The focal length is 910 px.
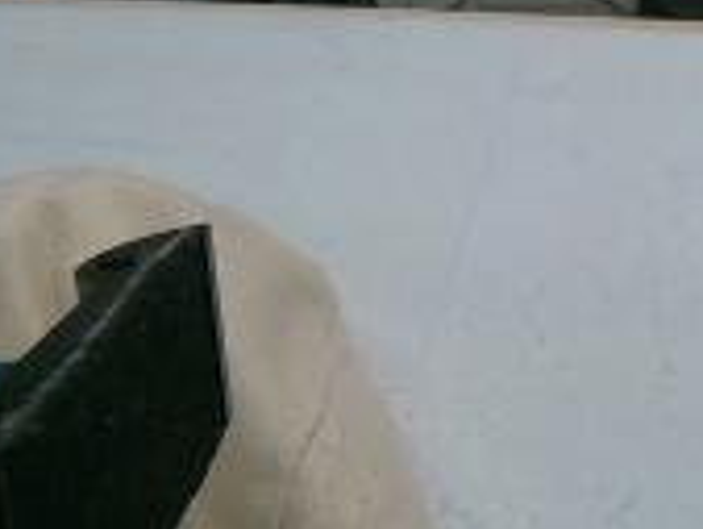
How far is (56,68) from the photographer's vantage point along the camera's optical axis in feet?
1.309

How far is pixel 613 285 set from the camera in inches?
9.15

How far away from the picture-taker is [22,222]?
176 millimetres

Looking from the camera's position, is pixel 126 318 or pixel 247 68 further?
pixel 247 68

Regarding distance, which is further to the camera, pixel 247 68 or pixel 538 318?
pixel 247 68

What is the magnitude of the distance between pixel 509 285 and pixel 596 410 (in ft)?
0.172

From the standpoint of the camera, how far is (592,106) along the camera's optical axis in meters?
0.328

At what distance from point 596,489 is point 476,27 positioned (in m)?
0.281

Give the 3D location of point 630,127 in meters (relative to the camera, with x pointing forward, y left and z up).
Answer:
(0.312, -0.100, 0.049)

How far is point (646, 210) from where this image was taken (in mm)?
264

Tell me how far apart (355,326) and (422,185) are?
0.074m

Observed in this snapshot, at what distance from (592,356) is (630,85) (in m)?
0.171

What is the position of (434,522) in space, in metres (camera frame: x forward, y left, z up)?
(0.174, -0.016, -0.049)

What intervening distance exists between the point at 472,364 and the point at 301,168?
0.384 feet

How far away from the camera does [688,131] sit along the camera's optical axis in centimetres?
30.5

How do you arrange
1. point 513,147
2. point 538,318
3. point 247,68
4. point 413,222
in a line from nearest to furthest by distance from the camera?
1. point 538,318
2. point 413,222
3. point 513,147
4. point 247,68

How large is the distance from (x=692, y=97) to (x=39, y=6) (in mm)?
327

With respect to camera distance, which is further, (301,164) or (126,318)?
(301,164)

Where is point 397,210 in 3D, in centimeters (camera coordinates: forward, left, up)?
(27.5, -1.5, 1.6)

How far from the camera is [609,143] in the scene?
11.93 inches

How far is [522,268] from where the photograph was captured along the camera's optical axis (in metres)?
0.243

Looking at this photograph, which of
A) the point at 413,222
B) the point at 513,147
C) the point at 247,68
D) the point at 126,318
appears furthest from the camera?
the point at 247,68

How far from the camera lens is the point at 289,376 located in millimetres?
144
